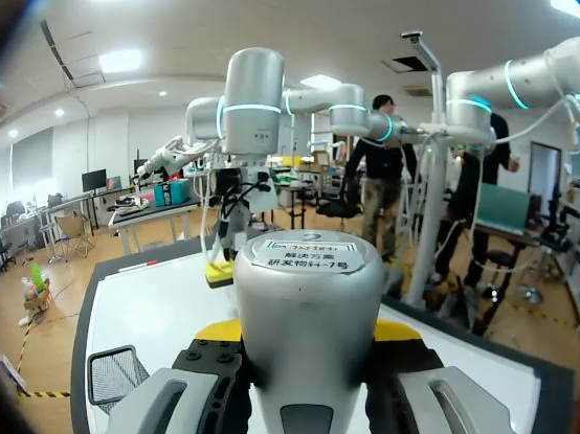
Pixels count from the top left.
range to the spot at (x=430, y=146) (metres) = 0.815
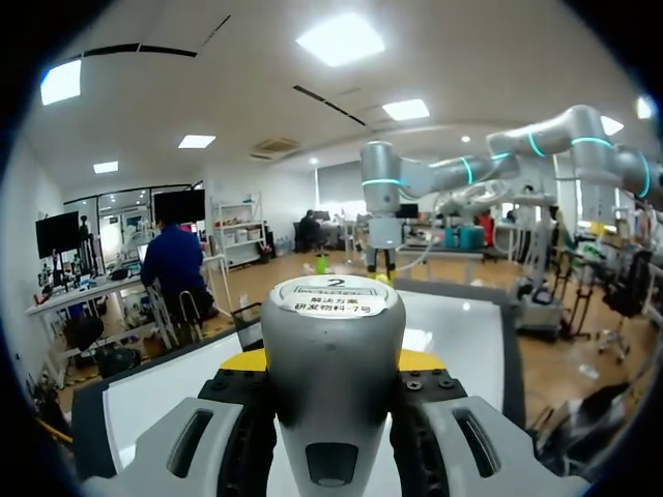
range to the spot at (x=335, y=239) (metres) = 5.762
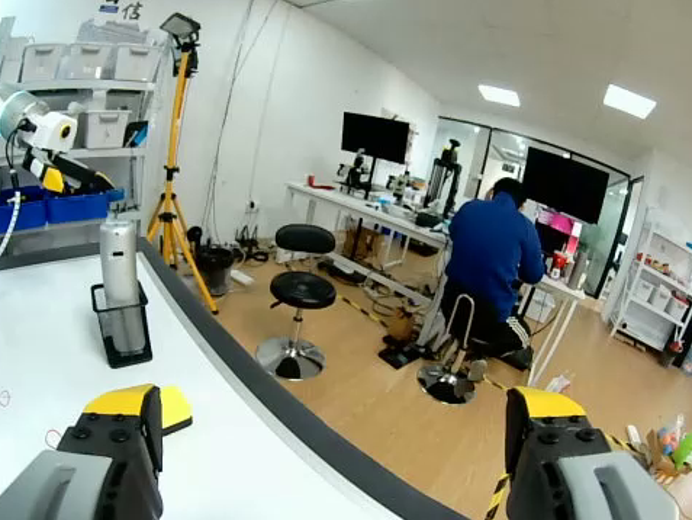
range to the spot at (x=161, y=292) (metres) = 0.526
